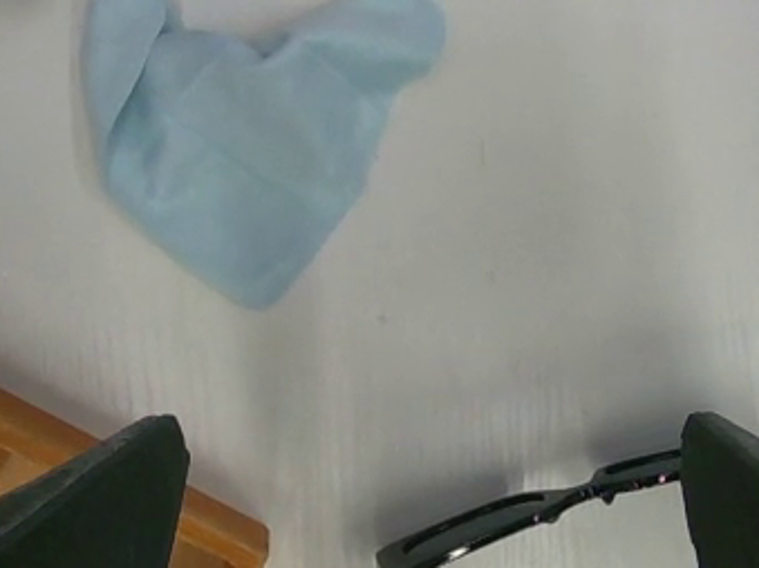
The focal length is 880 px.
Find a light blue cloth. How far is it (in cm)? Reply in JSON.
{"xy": [236, 144], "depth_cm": 29.3}
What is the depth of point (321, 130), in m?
0.30
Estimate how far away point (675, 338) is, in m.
0.33
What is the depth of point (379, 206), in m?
0.31
